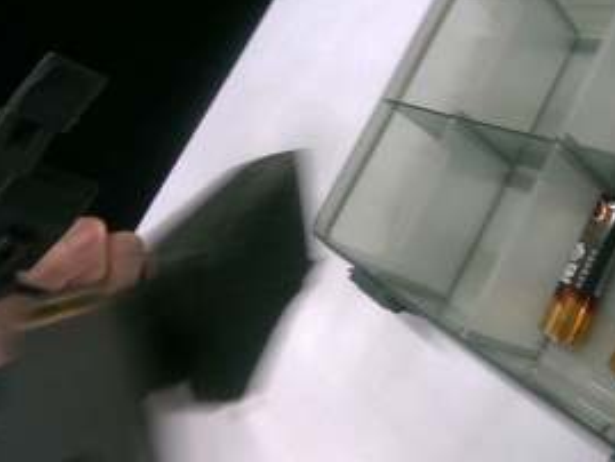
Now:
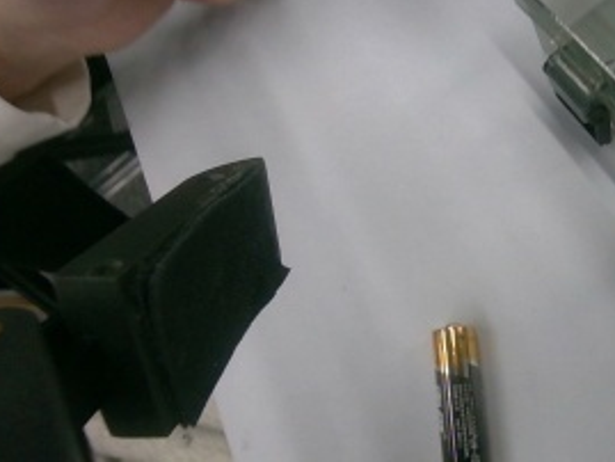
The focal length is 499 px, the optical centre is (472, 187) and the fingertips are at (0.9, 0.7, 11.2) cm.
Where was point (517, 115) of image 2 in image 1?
[380, 322]
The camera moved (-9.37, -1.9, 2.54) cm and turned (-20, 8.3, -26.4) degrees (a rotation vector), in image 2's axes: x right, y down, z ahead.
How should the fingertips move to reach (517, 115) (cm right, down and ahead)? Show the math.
In image 1: (380, 322)
Lens distortion: small
Without the rotation = (380, 322) rotated by (20, -8.3, 26.4) degrees = (294, 79)
Shift in x = 294 - 517 = -223 px
Pixels from centre = 294 - 472 = -178 px
Depth = (focal length × move right - pixels from centre × move ahead) / shift = (499 × (-9.37) - (-178) × 2.54) / (-223) = (-4675.63 - (-452.12)) / (-223) = -4223.51 / (-223) = 18.9 cm
Right of the camera = (x - centre x) × depth / focal length = (517 - 472) × 18.9 / 499 = 1.7 cm
Down from the camera = (y - centre y) × depth / focal length = (115 - 187) × 18.9 / 499 = -2.7 cm
Offset = (right, down, depth) - fingertips = (1.7, -2.7, 18.9) - (0.9, 0.7, 11.2) = (0.8, -3.4, 7.7) cm
Is that point where the fingertips would close? no
